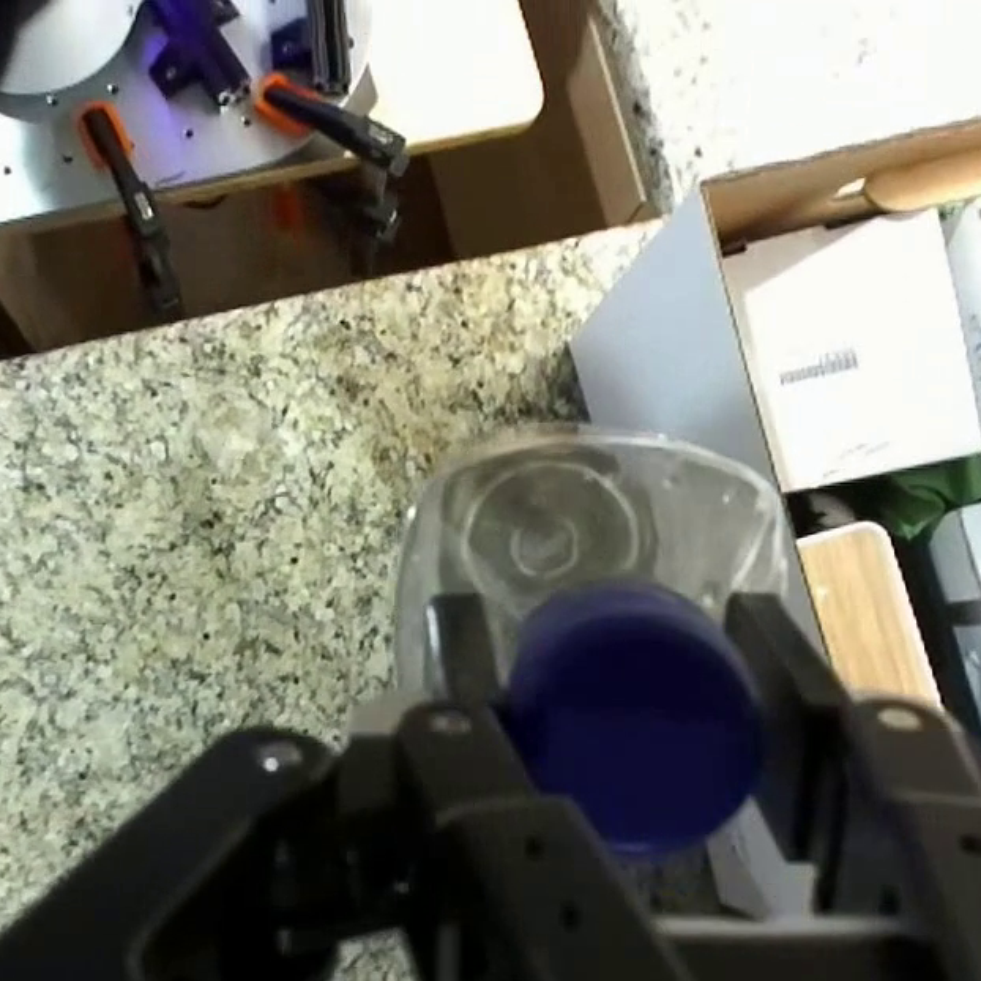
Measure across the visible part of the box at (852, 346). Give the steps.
Real span ≈ 13.2 cm
Endpoints: (827, 228), (879, 473)
Span in pixels = √((879 − 827)² + (473 − 228)²) = 250 px
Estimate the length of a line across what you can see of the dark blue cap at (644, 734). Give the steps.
Real span ≈ 3.6 cm
Endpoints: (571, 592), (700, 842)
Span in pixels = √((700 − 571)² + (842 − 592)²) = 281 px
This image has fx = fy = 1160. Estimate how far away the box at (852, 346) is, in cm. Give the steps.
Depth = focal length × real span ÷ span in pixels = 1160 × 13.2 ÷ 250 = 61.2 cm
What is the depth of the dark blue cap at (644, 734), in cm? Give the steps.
Depth = focal length × real span ÷ span in pixels = 1160 × 3.6 ÷ 281 = 14.9 cm
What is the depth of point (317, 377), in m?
0.770
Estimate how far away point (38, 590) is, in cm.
73.2
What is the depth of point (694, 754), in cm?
14.5
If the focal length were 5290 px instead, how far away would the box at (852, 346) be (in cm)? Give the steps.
Depth = focal length × real span ÷ span in pixels = 5290 × 13.2 ÷ 250 = 279.3 cm
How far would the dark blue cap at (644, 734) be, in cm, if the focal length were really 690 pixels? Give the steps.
Depth = focal length × real span ÷ span in pixels = 690 × 3.6 ÷ 281 = 8.8 cm
